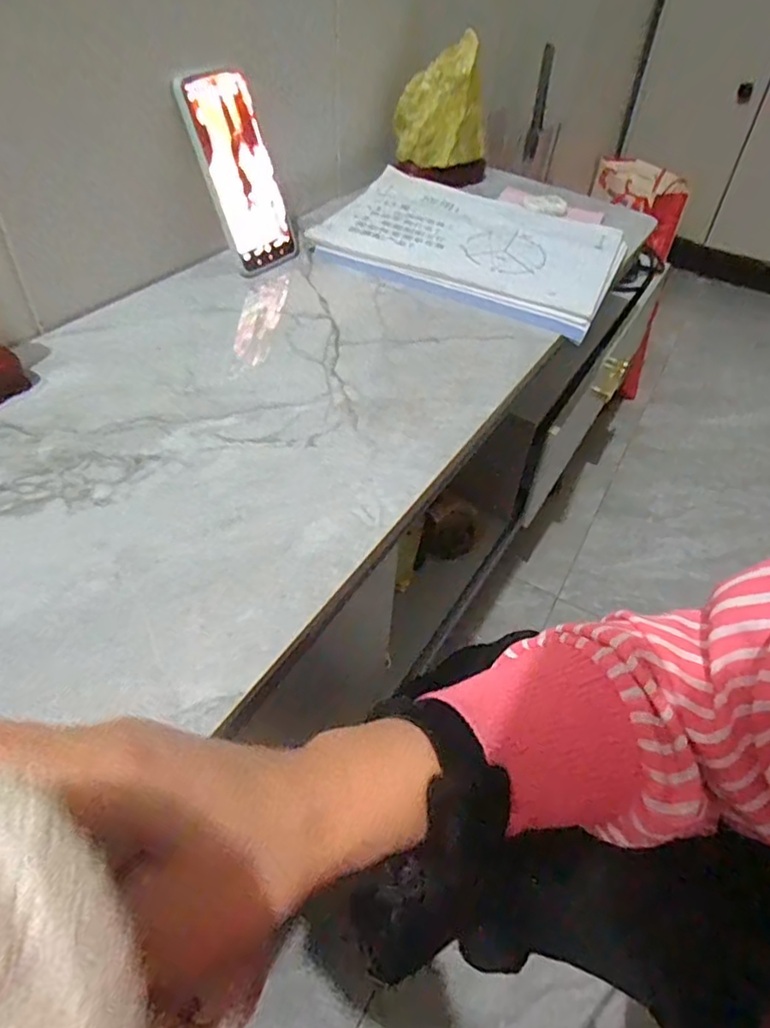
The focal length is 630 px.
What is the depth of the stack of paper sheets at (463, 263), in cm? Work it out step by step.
Edges: (324, 218), (598, 310)
Actual size across the line of sight ≈ 31.2 cm
Apparent size = √((598 − 324)² + (310 − 218)²) = 289 px
Depth = focal length × actual size ÷ apparent size = 630 × 31.2 ÷ 289 = 68.0 cm
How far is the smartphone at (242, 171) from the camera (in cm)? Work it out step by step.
Edges: (203, 71), (274, 265)
Actual size across the line of sight ≈ 18.9 cm
Apparent size = √((274 − 203)² + (265 − 71)²) = 207 px
Depth = focal length × actual size ÷ apparent size = 630 × 18.9 ÷ 207 = 57.5 cm
